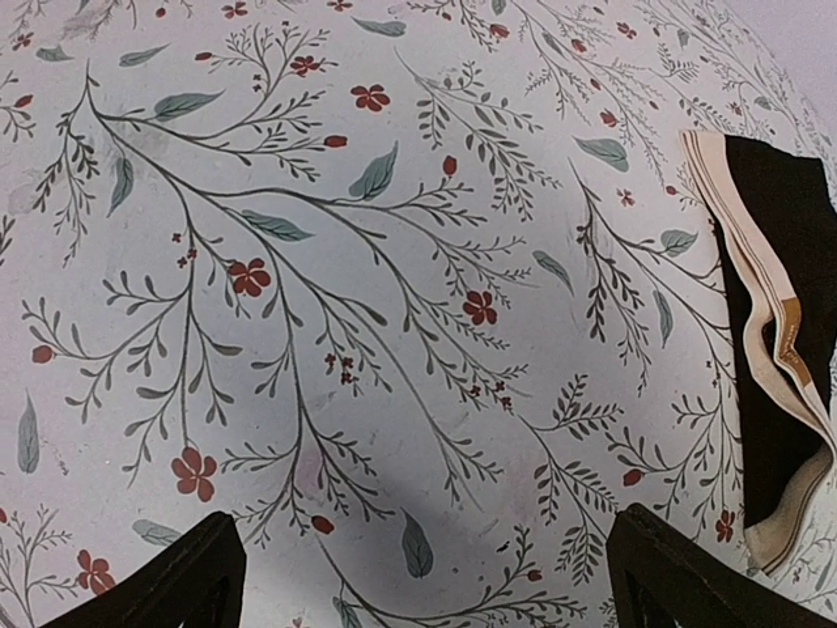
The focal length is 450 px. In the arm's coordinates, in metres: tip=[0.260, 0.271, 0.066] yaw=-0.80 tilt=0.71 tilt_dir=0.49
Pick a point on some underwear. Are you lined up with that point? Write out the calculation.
Underwear: at (765, 195)
Spot straight below the gripper: (388, 496)
Offset right in the image ~ 0.250 m
Offset up in the image ~ 0.151 m
Image right, in the arm's axes = (cos(yaw), sin(yaw)) = (cos(-0.80), sin(-0.80)) = (0.697, -0.717)
Image up, in the arm's axes = (-sin(yaw), cos(yaw)) = (0.717, 0.697)
Move = offset right * image right + offset up * image up = 0.250 * (0.697, -0.717) + 0.151 * (0.717, 0.697) = (0.283, -0.074) m
Goal = tip + move = (0.260, 0.271) + (0.283, -0.074) = (0.543, 0.197) m
Length of the move = sqrt(0.283**2 + (-0.074)**2) = 0.293 m
Lined up (within 0.02 m)? 0.293 >= 0.02, so no
